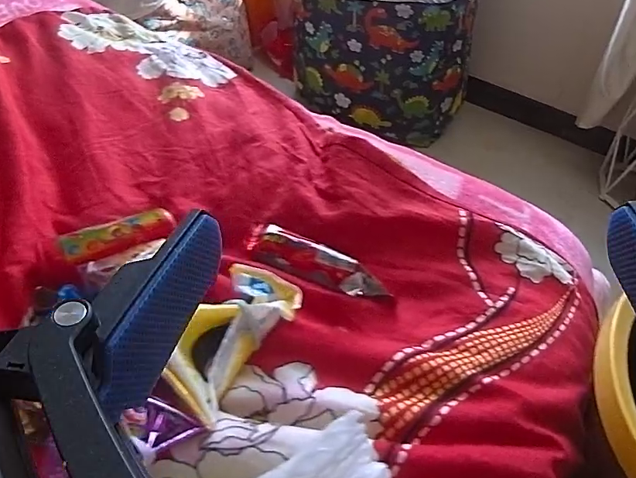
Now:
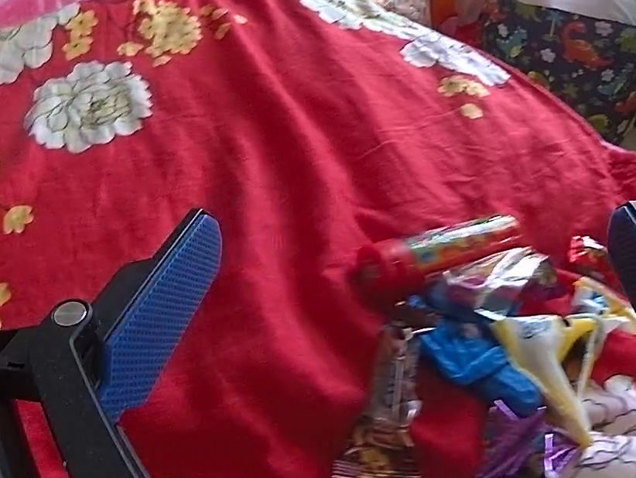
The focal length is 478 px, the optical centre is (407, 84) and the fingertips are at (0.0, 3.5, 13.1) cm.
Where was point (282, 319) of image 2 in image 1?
out of view
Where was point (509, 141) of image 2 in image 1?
[206, 138]
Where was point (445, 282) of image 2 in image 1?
[86, 272]
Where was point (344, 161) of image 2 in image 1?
[57, 175]
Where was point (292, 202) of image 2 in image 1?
out of view
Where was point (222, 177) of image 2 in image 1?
out of view
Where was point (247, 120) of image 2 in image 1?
out of view
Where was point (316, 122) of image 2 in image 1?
[44, 143]
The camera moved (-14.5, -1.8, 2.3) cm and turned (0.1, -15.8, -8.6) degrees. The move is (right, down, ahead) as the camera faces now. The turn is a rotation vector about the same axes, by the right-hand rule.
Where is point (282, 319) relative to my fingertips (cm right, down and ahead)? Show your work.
In image 1: out of view, so can't triangulate
Estimated depth ~ 19.1 cm
Right of the camera ~ -5.7 cm
Down from the camera ~ 10.6 cm
Offset = (right, down, depth) - fingertips = (-5.7, 10.6, 19.1) - (0.0, 3.5, 13.1) = (-5.7, 7.1, 6.0) cm
Would the fingertips close on that exact spot? no
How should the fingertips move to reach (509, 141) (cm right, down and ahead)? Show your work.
In image 1: (206, 138)
Lens distortion: too large to triangulate
Estimated depth ~ 37.3 cm
Right of the camera = (x - centre x) * depth / focal length = (509 - 407) * 37.3 / 478 = 8.0 cm
Down from the camera = (y - centre y) * depth / focal length = (141 - 84) * 37.3 / 478 = 4.4 cm
Offset = (right, down, depth) - fingertips = (8.0, 4.4, 37.3) - (0.0, 3.5, 13.1) = (8.0, 0.9, 24.2) cm
Would the fingertips close on that exact spot? no
